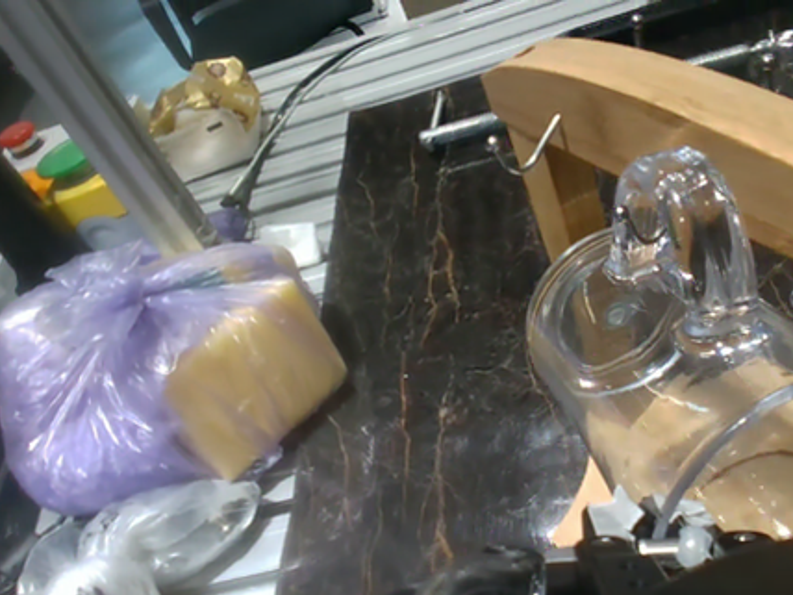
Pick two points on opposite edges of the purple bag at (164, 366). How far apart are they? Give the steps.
Physical size ≈ 14.4 cm
Edges: (135, 243), (191, 480)
Apparent size = √((191 − 135)² + (480 − 243)²) = 244 px
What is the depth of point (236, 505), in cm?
46.1
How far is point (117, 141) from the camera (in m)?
0.499
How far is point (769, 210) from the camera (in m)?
0.222
